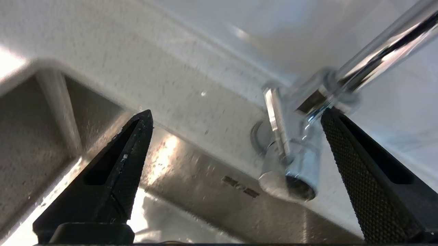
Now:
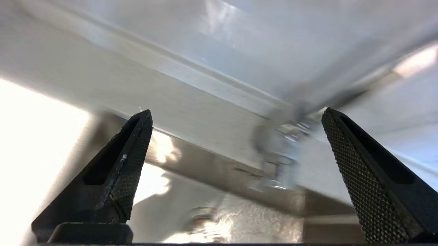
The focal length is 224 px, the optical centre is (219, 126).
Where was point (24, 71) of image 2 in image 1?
out of view
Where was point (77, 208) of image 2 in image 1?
on the gripper
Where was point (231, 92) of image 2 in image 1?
[227, 68]
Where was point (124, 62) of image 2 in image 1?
out of view
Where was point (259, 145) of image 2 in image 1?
[260, 144]
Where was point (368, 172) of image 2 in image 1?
on the gripper
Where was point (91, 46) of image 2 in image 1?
out of view
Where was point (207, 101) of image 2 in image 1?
[193, 76]
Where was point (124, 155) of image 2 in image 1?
on the gripper
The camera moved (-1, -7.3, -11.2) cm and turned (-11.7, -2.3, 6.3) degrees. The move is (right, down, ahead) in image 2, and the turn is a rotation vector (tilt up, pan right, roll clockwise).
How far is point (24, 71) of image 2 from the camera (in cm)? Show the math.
Match in image 1: out of view, so can't triangulate
Estimated depth ≈ 24.8 cm
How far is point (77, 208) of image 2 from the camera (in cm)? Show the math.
Match in image 1: it moves with the camera, so can't triangulate
Estimated depth ≈ 6.8 cm
